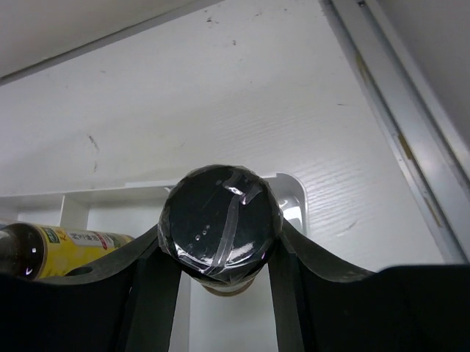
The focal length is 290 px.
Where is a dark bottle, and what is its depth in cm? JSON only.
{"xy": [220, 215], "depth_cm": 9.9}
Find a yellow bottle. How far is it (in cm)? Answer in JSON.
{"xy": [51, 248], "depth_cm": 15.1}
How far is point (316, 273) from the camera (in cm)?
6.8
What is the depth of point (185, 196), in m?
0.104
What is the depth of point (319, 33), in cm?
27.9
